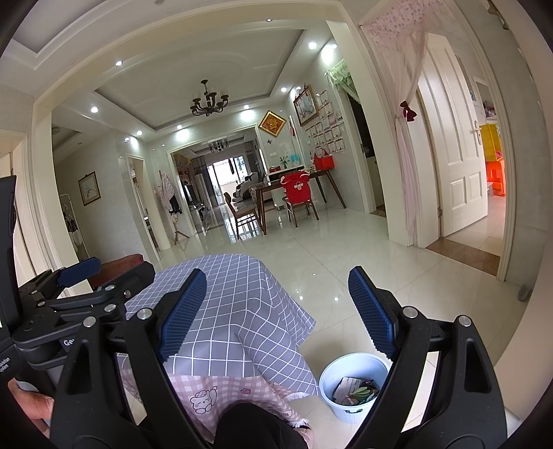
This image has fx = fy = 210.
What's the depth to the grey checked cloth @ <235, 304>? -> 16.3 inches or so.
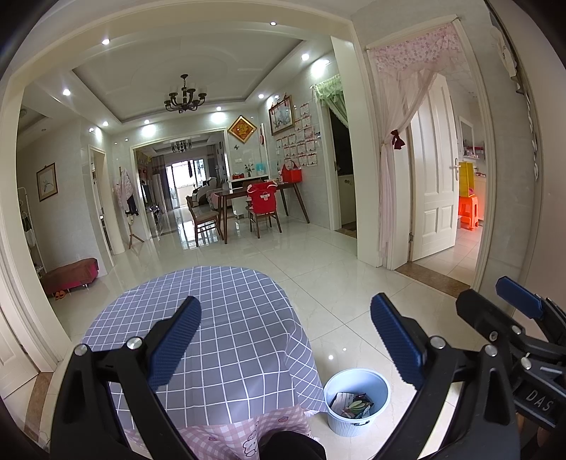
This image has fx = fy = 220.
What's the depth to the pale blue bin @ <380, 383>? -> 23.4 inches or so.
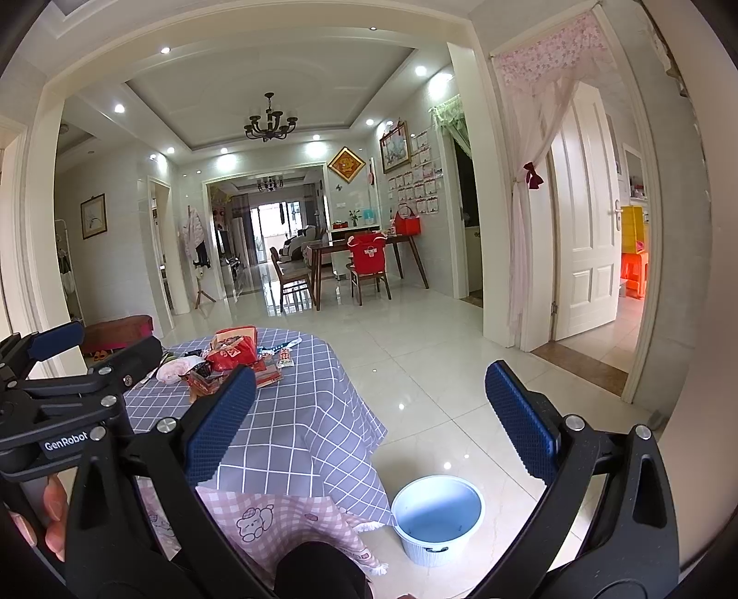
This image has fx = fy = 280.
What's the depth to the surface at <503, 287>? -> 66.5 inches or so.
